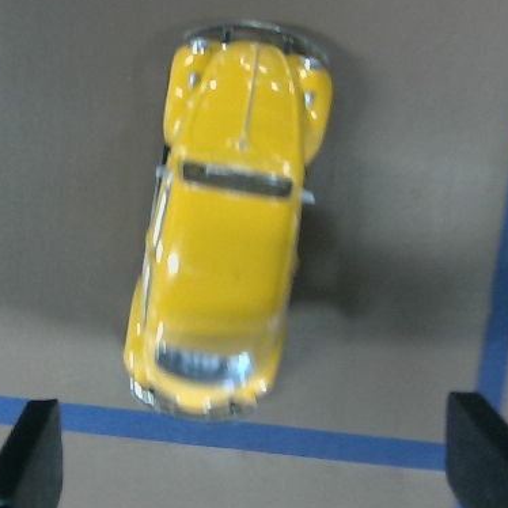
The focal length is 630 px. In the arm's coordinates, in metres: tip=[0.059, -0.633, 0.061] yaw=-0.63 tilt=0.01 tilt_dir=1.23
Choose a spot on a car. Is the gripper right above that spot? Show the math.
Car: at (247, 98)
Where the gripper would land: (240, 369)
Gap right in the image ≈ 0.004 m
Gap up in the image ≈ 0.082 m
Image right, in the arm's axes = (cos(yaw), sin(yaw)) = (cos(-0.63), sin(-0.63)) = (0.808, -0.589)
Image up, in the arm's axes = (-sin(yaw), cos(yaw)) = (0.589, 0.808)
Move = gap right × image right + gap up × image up = 0.004 × (0.808, -0.589) + 0.082 × (0.589, 0.808) = (0.052, 0.064) m
Target = tip + move = (0.059, -0.633) + (0.052, 0.064) = (0.111, -0.569) m
Length of the move = √(0.052² + 0.064²) = 0.082 m
Lined up (within 0.02 m)? 0.082 ≥ 0.02, so no
